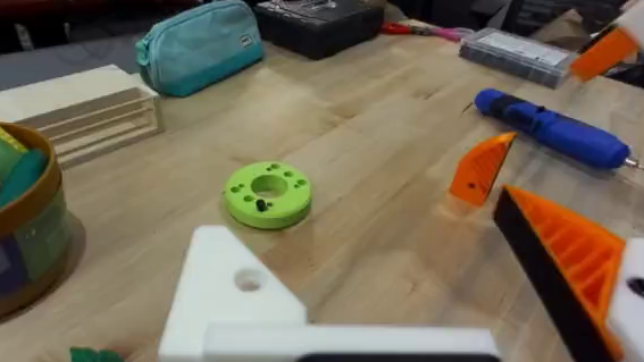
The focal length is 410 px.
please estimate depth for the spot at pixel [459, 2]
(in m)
1.681 m
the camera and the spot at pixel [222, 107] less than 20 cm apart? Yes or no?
no
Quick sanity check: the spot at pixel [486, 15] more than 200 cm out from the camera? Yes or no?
no
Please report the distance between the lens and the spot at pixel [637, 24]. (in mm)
309 mm
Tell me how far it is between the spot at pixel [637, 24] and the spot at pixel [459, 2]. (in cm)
153.1 cm
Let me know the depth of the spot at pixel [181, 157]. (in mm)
477 mm
